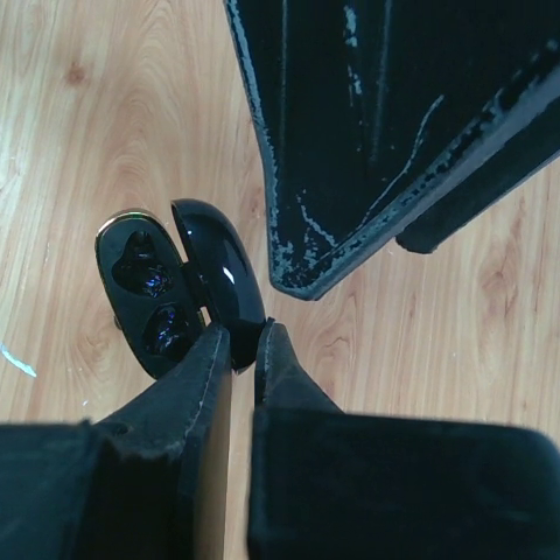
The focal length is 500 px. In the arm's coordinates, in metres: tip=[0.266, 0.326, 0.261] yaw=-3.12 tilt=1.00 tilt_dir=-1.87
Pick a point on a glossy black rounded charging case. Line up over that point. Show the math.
Glossy black rounded charging case: at (162, 288)
Spot straight below the gripper: (111, 316)
Gap right in the picture: about -0.022 m (as if seen from straight overhead; perspective puts the point's pixel right of the landing spot)
Gap up in the picture: about 0.015 m
Picture right, in the arm's axes = (cos(yaw), sin(yaw)) = (cos(-3.12), sin(-3.12)) = (-1.000, -0.022)
Picture up, in the arm's axes = (-sin(yaw), cos(yaw)) = (0.022, -1.000)
Move = gap right * picture right + gap up * picture up = -0.022 * (-1.000, -0.022) + 0.015 * (0.022, -1.000) = (0.022, -0.015) m
New position = tip + move = (0.266, 0.326) + (0.022, -0.015) = (0.288, 0.311) m
Distance to move = sqrt(0.022^2 + (-0.015)^2) = 0.027 m
Lined up before moving (within 0.02 m)? 0.027 >= 0.02, so no
